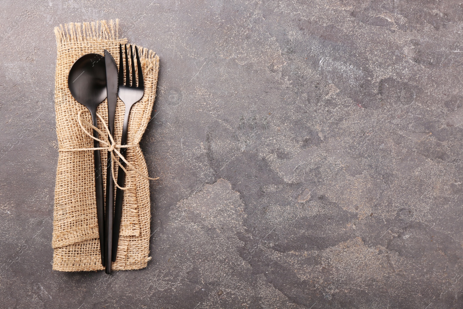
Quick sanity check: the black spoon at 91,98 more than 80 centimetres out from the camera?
Nope
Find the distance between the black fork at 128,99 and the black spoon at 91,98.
~3.5 centimetres
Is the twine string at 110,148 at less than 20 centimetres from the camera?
Nope
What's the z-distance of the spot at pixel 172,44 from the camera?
~33.1 centimetres
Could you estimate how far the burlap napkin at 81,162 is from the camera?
~30.7 centimetres
